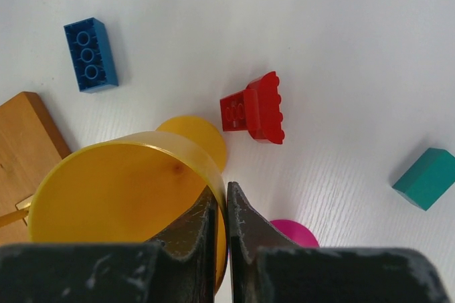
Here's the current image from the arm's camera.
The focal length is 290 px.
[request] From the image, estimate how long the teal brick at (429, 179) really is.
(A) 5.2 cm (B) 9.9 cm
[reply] (A)
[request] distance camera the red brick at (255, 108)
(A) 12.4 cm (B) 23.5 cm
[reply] (B)
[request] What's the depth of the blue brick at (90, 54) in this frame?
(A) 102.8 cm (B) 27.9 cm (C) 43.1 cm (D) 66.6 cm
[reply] (B)
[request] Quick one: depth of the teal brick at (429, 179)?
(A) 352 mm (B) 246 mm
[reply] (B)
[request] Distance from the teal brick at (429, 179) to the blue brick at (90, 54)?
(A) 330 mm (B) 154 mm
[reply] (A)
